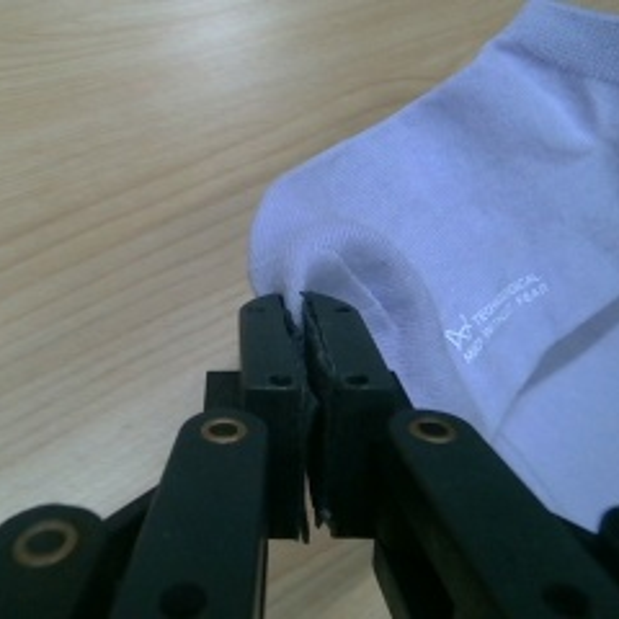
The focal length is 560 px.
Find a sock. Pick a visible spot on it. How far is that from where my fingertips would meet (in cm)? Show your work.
Where the fingertips would meet: at (285, 341), depth: about 11.2 cm
Sock: at (478, 220), depth: about 14.4 cm
Forward = object depth - fingertip depth = 14.4 - 11.2 = 3.2 cm
Right of the fingertips: about 5.3 cm
Down from the fingertips: about -2.9 cm
Total distance = sqrt(forward^2 + right^2 + down^2) = sqrt(3.2^2 + 5.3^2 + (-2.9)^2) = 6.8 cm
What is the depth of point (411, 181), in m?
0.142
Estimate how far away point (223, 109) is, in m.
0.239
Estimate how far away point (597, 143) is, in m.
0.152
